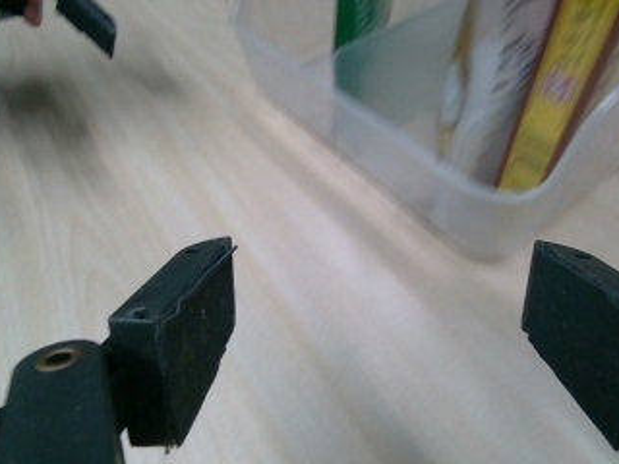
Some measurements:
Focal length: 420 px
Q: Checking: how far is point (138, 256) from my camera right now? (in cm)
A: 22 cm
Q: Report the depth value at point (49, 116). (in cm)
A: 31 cm
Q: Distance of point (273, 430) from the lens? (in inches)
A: 6 in
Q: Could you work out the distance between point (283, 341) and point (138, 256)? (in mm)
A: 91 mm
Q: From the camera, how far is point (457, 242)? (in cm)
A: 19 cm
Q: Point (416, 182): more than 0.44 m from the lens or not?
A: no
